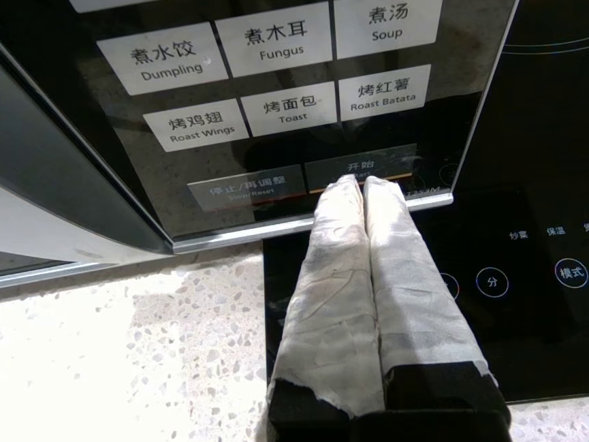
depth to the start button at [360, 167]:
134 mm
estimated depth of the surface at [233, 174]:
130 mm
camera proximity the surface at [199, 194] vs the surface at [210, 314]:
The surface at [199, 194]
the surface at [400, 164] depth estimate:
136 mm
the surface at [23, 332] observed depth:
197 mm
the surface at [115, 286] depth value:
201 mm
